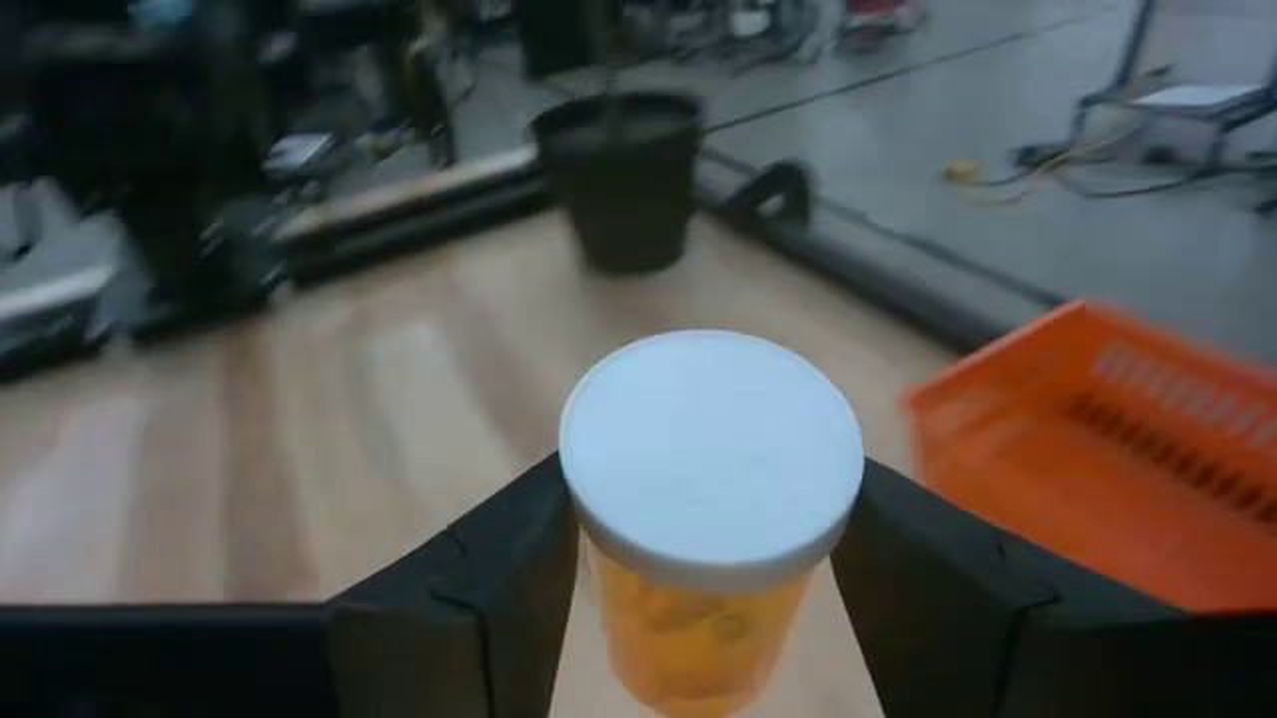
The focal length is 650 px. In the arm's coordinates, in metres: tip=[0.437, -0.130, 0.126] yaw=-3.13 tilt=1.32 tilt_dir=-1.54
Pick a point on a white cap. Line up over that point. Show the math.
White cap: at (711, 443)
Spot straight below the gripper: (702, 473)
Offset right in the picture: about 0.001 m
Offset up in the picture: about -0.010 m (measured parallel to the ground, though from here the point appears above the landing spot)
Picture right, in the arm's axes = (cos(yaw), sin(yaw)) = (cos(-3.13), sin(-3.13)) = (-1.000, -0.012)
Picture up, in the arm's axes = (-sin(yaw), cos(yaw)) = (0.012, -1.000)
Move = offset right * picture right + offset up * picture up = 0.001 * (-1.000, -0.012) + (-0.010) * (0.012, -1.000) = (-0.001, 0.010) m
New position = tip + move = (0.437, -0.130) + (-0.001, 0.010) = (0.436, -0.120) m
Length of the move = sqrt((-0.001)^2 + 0.010^2) = 0.010 m
Already lined up (within 0.02 m)? 0.010 < 0.02, so yes
